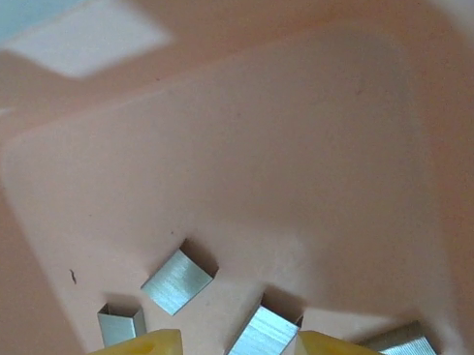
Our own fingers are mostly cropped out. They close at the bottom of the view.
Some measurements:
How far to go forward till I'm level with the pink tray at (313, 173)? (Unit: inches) Approximately 0.5 in.
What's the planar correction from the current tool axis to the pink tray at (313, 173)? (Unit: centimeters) It's 1.7 cm to the right and 4.1 cm up.
